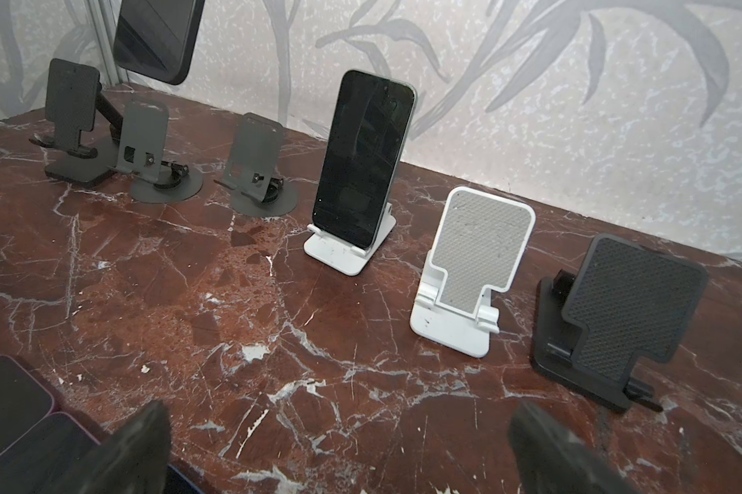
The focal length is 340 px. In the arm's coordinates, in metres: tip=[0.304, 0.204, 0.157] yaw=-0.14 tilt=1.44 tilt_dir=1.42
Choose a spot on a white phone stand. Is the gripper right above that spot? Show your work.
White phone stand: at (475, 253)
Going straight down, the gripper lands: below the picture
Offset right in the picture ~ 0.116 m
Offset up in the picture ~ 0.168 m
Picture right, in the arm's axes = (cos(yaw), sin(yaw)) = (cos(-0.14), sin(-0.14)) = (0.990, -0.140)
Picture up, in the arm's axes = (-sin(yaw), cos(yaw)) = (0.140, 0.990)
Move = offset right * picture right + offset up * picture up = 0.116 * (0.990, -0.140) + 0.168 * (0.140, 0.990) = (0.138, 0.150) m
Target = tip + move = (0.304, 0.204) + (0.138, 0.150) = (0.442, 0.354) m
Distance to move = sqrt(0.138**2 + 0.150**2) = 0.204 m
Lined up (within 0.02 m)? 0.204 >= 0.02, so no
